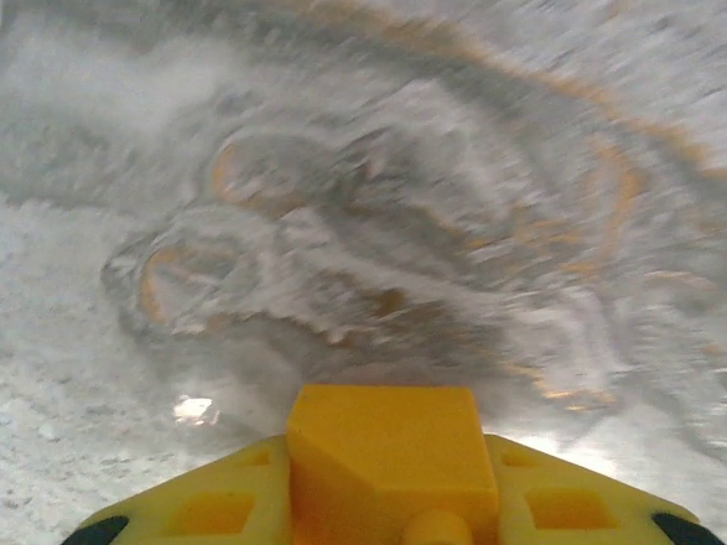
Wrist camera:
Camera distance of the orange-yellow brick at (389, 450)? A rough figure will do.
Answer: 70 millimeters
Camera distance of the surface at (401, 208)? A rough figure will do.
Answer: 90 millimeters
Camera distance of the surface at (131, 68)? A rough figure will do.
Answer: 84 millimeters
Camera distance of the surface at (208, 483)? A rough figure will do.
Answer: 72 millimeters
